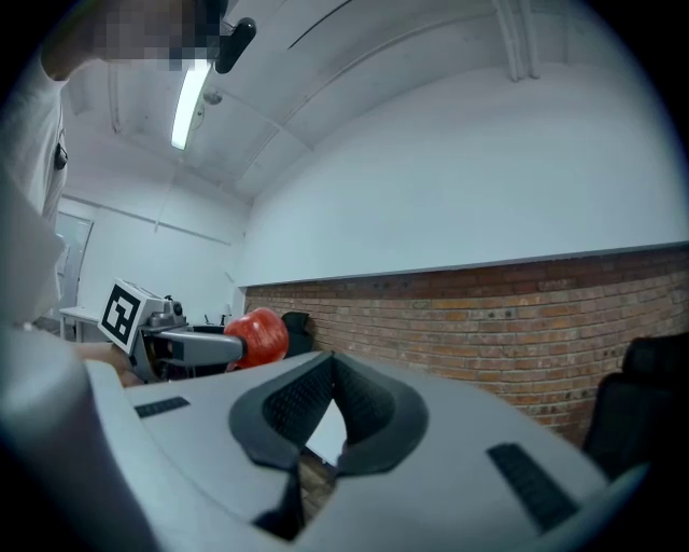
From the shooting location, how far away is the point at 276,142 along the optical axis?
1627 mm

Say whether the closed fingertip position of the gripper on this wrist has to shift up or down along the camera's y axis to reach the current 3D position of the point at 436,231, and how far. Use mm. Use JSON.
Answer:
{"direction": "up", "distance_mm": 267}

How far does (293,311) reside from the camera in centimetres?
149.7

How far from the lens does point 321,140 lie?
1.619 meters

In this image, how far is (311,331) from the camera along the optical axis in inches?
50.92

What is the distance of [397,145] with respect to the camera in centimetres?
94.1

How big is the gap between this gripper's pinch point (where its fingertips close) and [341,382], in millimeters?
21

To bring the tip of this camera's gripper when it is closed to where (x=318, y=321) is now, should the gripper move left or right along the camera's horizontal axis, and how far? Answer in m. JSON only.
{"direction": "left", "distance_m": 0.180}

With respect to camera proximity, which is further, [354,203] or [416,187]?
[354,203]

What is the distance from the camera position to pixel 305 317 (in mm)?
1236

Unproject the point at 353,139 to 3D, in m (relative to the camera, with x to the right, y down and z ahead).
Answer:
(0.112, -1.253, 1.249)

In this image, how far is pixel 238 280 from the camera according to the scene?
2297 millimetres

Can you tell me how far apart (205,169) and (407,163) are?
2968 millimetres

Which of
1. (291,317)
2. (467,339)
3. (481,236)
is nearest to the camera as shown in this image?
(481,236)

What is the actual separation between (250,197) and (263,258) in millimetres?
1633

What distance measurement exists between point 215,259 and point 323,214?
2051mm

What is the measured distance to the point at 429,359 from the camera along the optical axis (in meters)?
0.733

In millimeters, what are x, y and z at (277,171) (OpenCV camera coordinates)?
(-947, -1527, 2082)

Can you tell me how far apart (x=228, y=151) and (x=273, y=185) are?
2.751ft

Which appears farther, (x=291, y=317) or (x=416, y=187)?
(x=291, y=317)

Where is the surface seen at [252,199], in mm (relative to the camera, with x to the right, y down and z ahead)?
(-1651, -1401, 2654)

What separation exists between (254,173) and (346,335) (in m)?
2.597

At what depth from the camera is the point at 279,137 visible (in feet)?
5.116

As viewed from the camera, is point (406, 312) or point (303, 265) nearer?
point (406, 312)

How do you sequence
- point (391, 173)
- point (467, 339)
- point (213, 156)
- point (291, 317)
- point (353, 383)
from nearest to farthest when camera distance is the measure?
point (353, 383) < point (467, 339) < point (391, 173) < point (291, 317) < point (213, 156)

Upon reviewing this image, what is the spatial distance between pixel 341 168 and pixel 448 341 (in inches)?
57.48

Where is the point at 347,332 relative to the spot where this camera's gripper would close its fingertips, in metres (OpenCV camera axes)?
(0.046, 0.339, 0.976)
